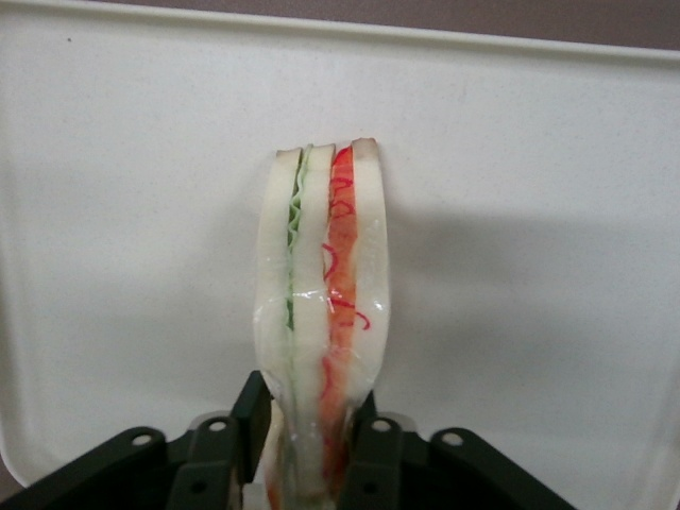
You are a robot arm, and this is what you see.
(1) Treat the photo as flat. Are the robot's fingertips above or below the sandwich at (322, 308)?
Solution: below
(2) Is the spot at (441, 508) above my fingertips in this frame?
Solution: no
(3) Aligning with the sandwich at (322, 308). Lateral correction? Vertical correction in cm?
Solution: right by 0.5, up by 3.9
